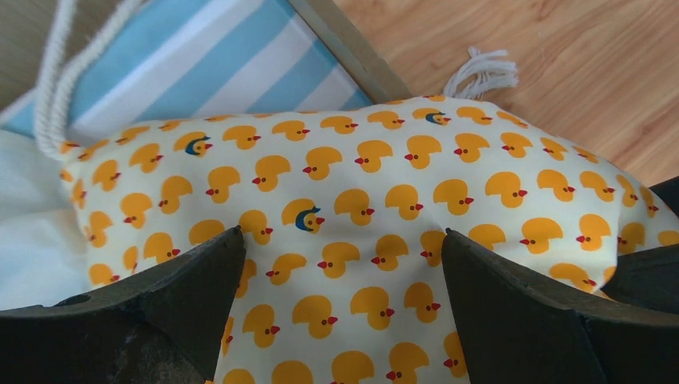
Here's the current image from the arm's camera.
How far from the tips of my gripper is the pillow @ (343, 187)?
2.1 cm
